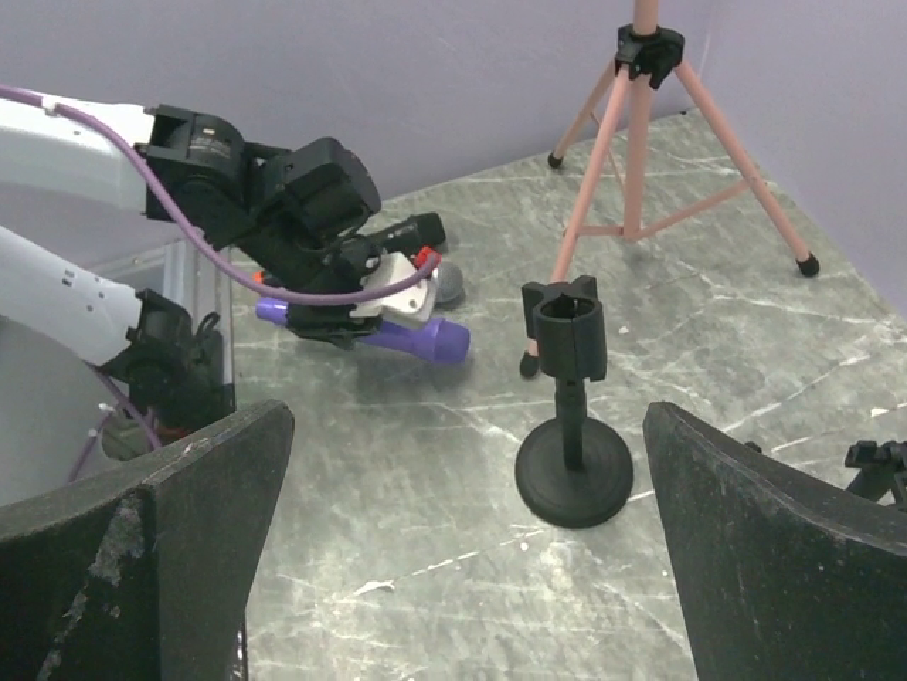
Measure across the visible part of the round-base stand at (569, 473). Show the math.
Physical size ≈ 10.9 cm
Endpoints: (515, 473), (632, 473)
Apparent size = 632 - 515 = 117 px
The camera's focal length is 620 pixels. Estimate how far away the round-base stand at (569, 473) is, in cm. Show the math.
Depth = focal length * physical size / apparent size = 620 * 10.9 / 117 = 57.8 cm
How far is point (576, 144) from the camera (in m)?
0.878
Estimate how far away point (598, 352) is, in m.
0.380
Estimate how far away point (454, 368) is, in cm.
67.5
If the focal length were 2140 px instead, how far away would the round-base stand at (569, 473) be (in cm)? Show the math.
Depth = focal length * physical size / apparent size = 2140 * 10.9 / 117 = 199.4 cm
